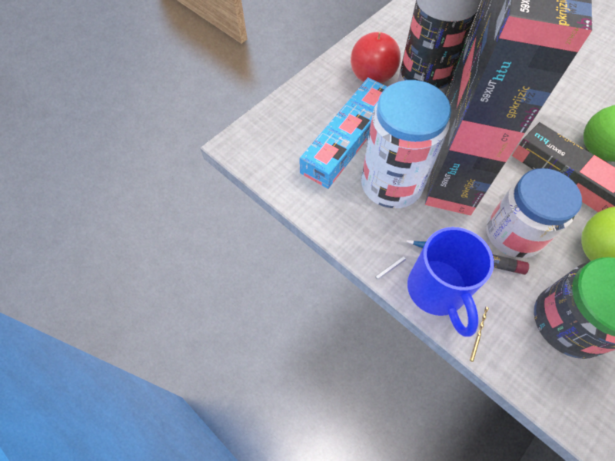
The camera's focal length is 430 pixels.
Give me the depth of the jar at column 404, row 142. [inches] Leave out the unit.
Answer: 17.8
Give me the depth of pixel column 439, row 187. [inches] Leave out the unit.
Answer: 20.8
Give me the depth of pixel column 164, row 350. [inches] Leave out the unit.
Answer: 53.7
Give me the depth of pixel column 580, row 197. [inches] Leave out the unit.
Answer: 18.2
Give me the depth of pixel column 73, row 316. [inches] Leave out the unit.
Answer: 55.9
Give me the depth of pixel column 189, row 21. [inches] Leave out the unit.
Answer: 82.8
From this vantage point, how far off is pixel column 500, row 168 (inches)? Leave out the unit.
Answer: 18.6
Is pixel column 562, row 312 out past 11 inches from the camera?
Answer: Yes.
